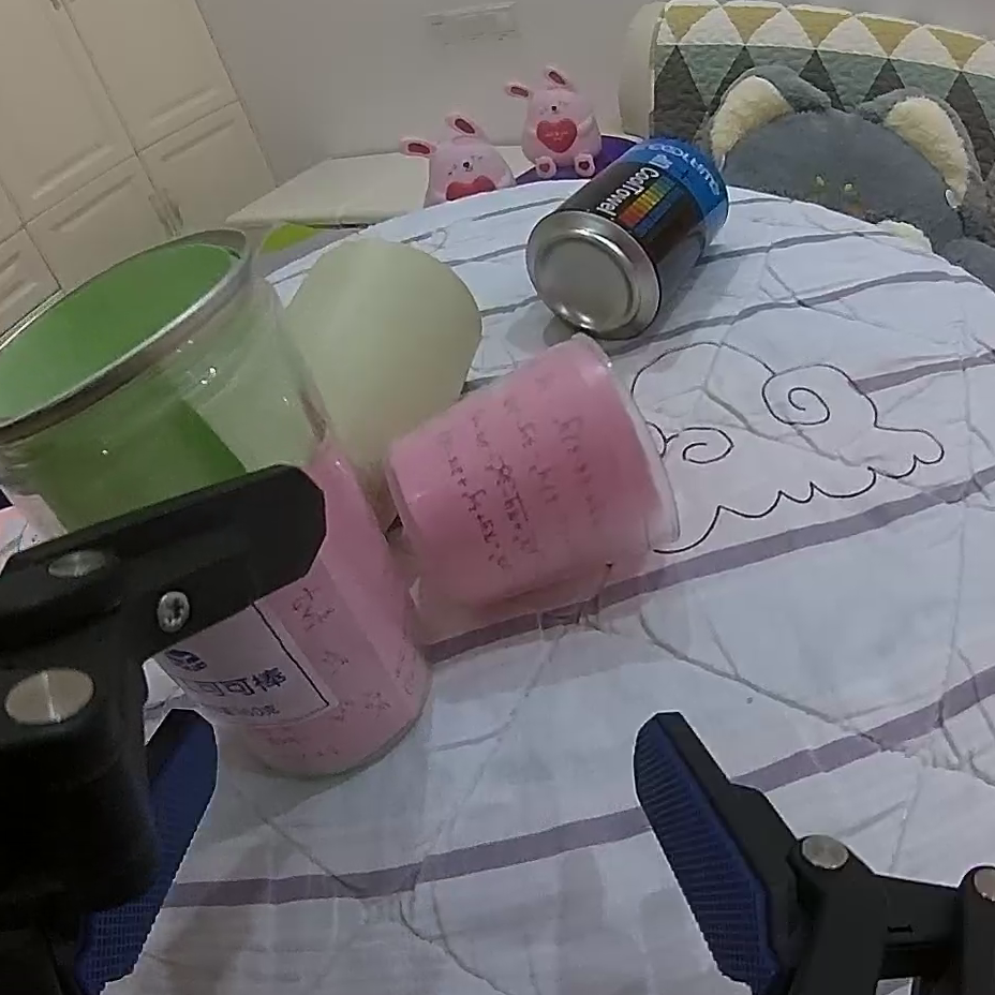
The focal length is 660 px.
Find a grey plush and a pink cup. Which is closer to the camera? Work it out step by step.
Grey plush: at (830, 157), depth ≈ 59.3 cm
Pink cup: at (532, 486), depth ≈ 17.0 cm
Compare the depths: 17.0 < 59.3
Closer: pink cup
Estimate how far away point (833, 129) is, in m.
0.58
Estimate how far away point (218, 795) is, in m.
0.19
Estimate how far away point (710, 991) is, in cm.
11.2
